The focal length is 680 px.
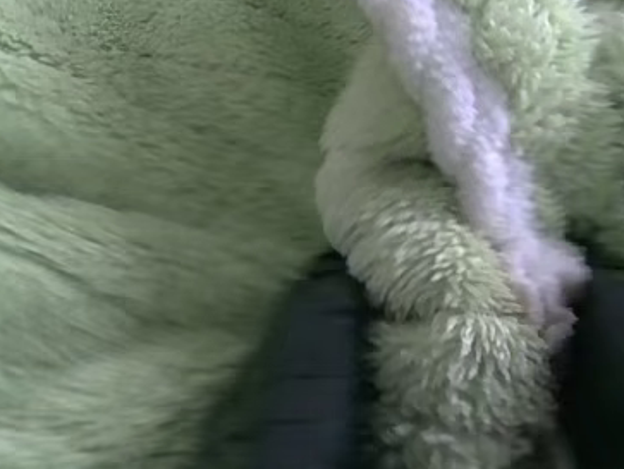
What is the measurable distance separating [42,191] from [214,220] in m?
0.022

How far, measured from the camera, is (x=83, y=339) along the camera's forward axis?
3.26 inches

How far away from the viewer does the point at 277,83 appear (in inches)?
3.77

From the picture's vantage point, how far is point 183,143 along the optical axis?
0.095 metres

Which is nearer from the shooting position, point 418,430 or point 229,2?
point 418,430

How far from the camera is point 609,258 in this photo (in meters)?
0.075

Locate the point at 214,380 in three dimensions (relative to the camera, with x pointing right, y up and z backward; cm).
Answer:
(-1.0, -1.6, -7.5)

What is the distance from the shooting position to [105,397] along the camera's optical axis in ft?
0.246

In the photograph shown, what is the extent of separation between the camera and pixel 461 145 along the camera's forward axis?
70 mm

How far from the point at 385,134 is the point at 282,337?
26mm

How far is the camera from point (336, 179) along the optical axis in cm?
8.1

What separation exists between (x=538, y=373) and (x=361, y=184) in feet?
0.094

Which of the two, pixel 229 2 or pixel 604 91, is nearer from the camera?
pixel 604 91

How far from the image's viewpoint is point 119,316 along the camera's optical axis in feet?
0.275

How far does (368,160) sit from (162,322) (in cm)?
3.2

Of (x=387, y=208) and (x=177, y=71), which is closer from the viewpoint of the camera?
(x=387, y=208)

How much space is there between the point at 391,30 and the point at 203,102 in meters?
0.034

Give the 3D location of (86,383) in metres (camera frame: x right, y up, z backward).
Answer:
(-0.024, -0.016, -0.077)

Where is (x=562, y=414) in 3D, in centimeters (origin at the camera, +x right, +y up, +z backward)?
(2.7, -2.0, -7.2)

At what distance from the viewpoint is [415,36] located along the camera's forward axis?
0.070 m

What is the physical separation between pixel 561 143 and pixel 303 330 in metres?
0.035
